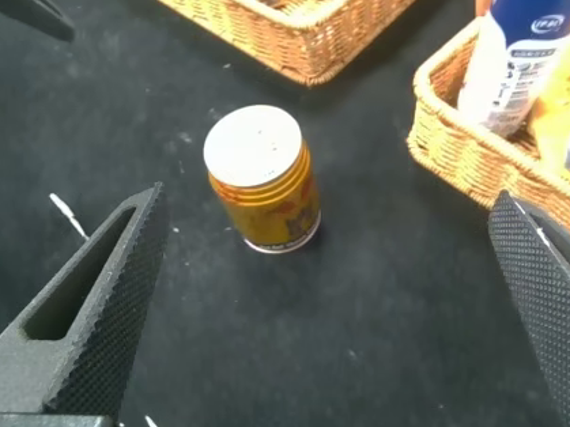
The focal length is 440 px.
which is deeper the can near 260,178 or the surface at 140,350 surface at 140,350
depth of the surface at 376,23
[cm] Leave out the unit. 40.9
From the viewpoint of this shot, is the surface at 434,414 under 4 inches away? No.
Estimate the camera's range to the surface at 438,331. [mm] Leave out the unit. 282
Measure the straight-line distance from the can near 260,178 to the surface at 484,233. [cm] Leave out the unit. 16.9
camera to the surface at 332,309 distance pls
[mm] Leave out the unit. 302
